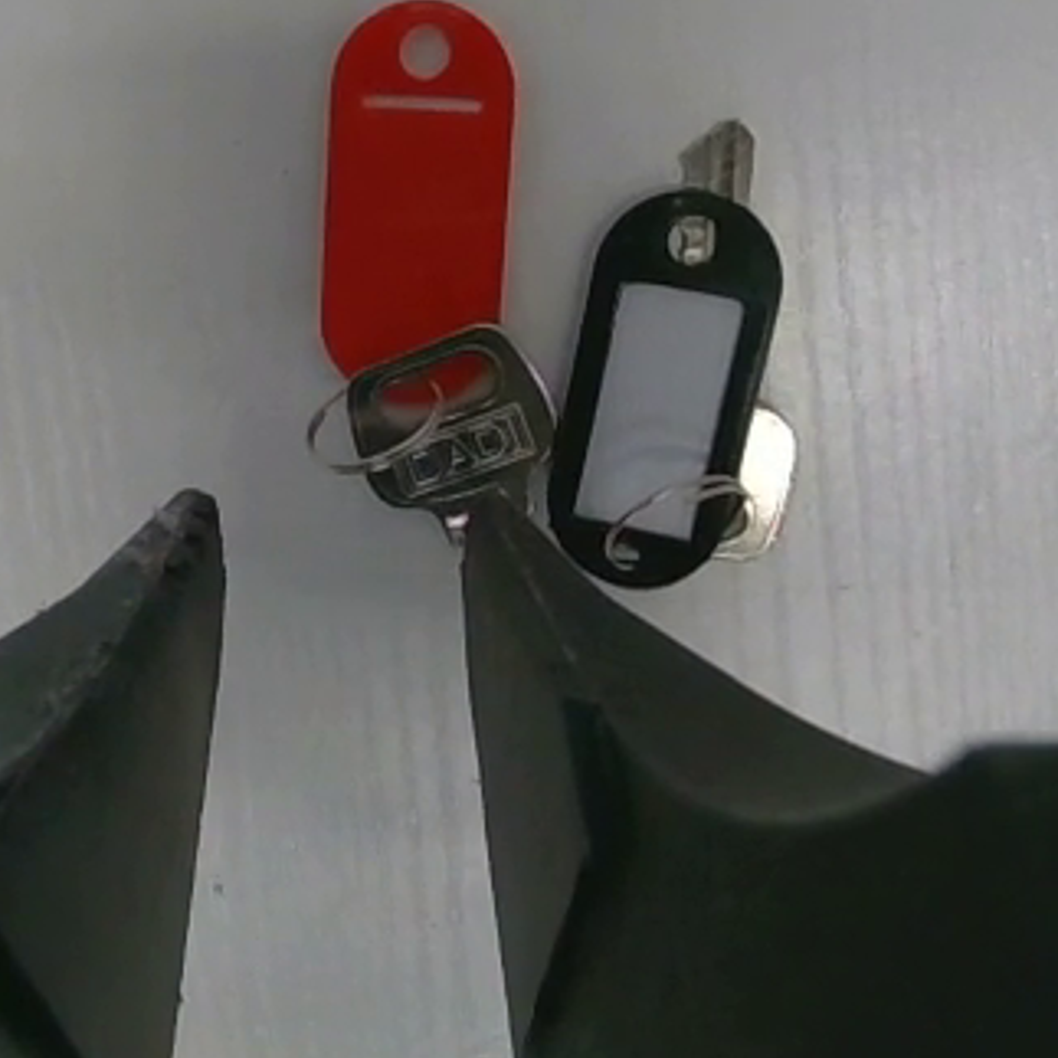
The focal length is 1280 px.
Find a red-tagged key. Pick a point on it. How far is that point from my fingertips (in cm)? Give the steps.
Where the fingertips would meet: at (342, 524), depth ≈ 14.9 cm
Red-tagged key: at (420, 93), depth ≈ 15.2 cm
Ahead = object depth − fingertip depth = 15.2 − 14.9 = 0.3 cm
Right of the fingertips ≈ 0.9 cm
Down from the fingertips ≈ -5.1 cm
Straight-line distance = √(ahead² + right² + down²) = √(0.3² + 0.9² + (-5.1)²) = 5.2 cm
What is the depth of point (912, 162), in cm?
14.7
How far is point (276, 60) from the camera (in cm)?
15.6
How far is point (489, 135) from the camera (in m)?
0.15
